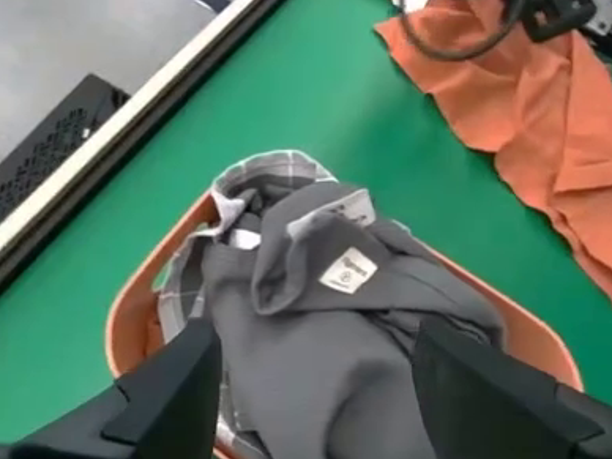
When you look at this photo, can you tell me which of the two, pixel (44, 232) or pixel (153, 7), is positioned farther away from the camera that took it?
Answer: pixel (153, 7)
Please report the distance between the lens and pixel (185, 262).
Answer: about 344 mm
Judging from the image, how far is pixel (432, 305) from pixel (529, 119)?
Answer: about 347 mm
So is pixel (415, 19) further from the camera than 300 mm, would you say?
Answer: yes
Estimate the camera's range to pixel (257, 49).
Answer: about 562 mm
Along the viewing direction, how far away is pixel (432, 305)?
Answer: about 305 mm
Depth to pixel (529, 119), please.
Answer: about 567 mm
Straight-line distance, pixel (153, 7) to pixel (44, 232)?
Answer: about 1621 mm
